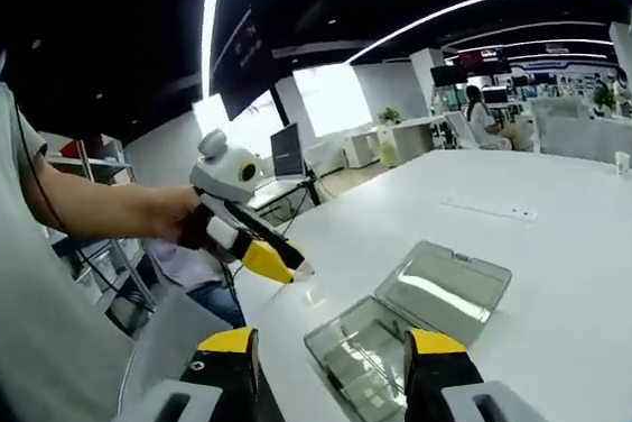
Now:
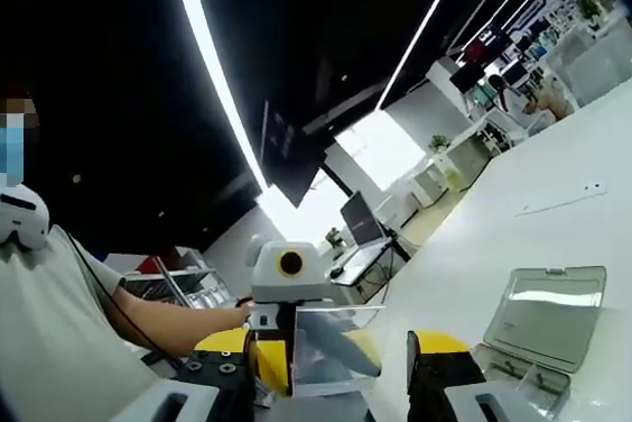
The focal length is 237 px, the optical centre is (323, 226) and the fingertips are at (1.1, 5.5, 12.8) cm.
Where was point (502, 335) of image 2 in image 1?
[394, 296]
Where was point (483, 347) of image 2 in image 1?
[373, 300]
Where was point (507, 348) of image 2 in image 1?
[396, 308]
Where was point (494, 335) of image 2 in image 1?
[386, 293]
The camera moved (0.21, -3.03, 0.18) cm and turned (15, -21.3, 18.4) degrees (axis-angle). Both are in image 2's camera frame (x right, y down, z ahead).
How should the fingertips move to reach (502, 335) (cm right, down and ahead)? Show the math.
Match in image 1: (394, 296)
Lens distortion: too large to triangulate
Estimated depth ≈ 22.4 cm
Right of the camera ≈ 24.0 cm
Down from the camera ≈ 14.6 cm
Offset = (right, down, depth) − fingertips = (24.0, 14.6, 22.4) − (1.1, 5.5, 12.8) = (22.9, 9.1, 9.6) cm
Between the fingers? no
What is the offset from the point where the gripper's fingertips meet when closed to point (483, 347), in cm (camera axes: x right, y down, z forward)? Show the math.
Match in image 1: (373, 300)
Lens distortion: too large to triangulate
Estimated depth ≈ 23.2 cm
Right of the camera ≈ 21.4 cm
Down from the camera ≈ 16.2 cm
Offset = (right, down, depth) − fingertips = (21.4, 16.2, 23.2) − (1.1, 5.5, 12.8) = (20.3, 10.7, 10.4) cm
Between the fingers? no
